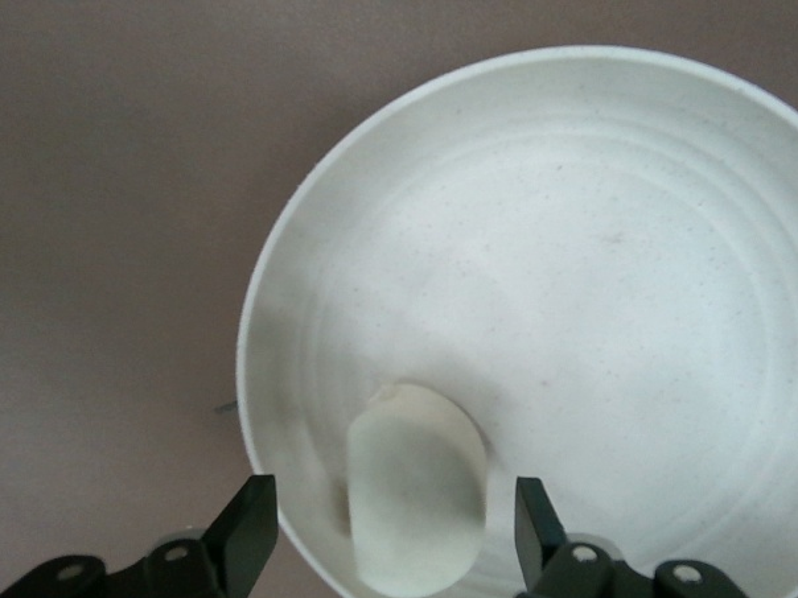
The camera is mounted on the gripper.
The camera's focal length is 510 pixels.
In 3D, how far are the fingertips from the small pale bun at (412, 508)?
7mm
